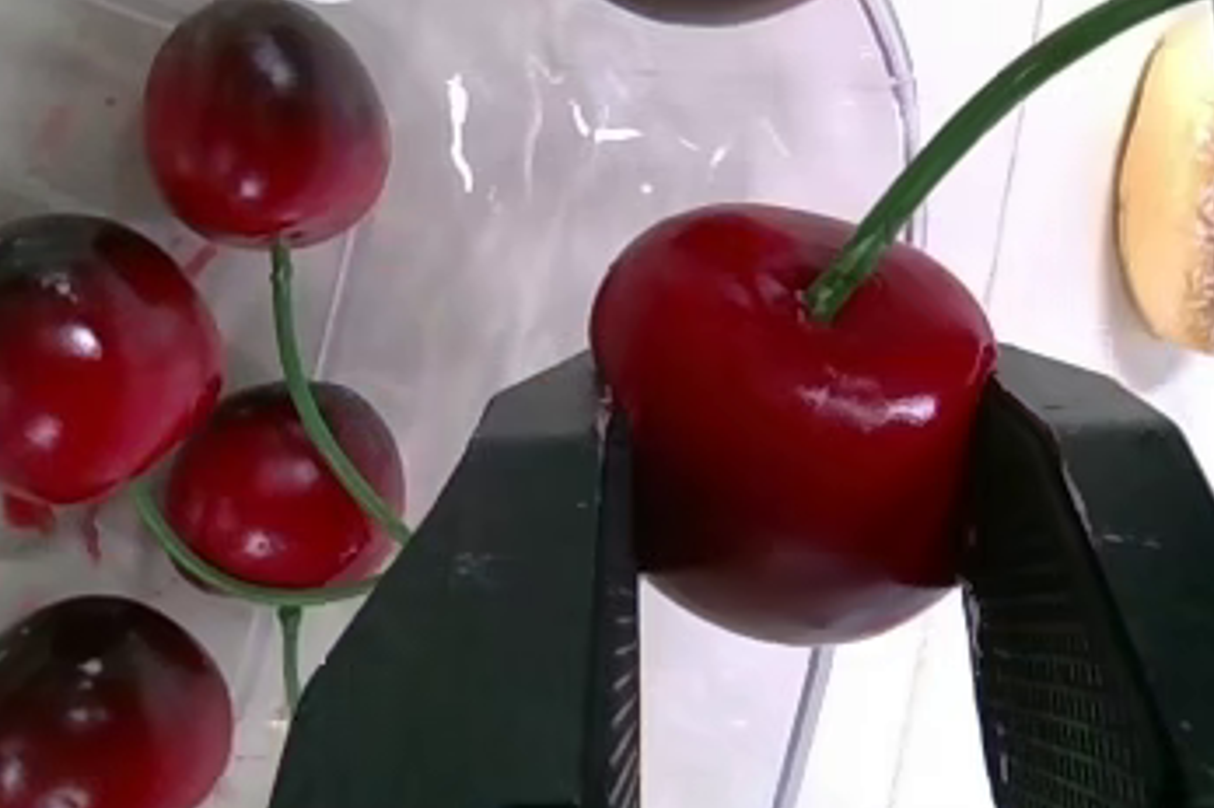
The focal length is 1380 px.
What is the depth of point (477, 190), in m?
0.197
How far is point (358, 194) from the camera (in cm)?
16.1
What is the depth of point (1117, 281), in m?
0.368
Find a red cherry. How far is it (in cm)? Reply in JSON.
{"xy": [795, 445], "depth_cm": 8.5}
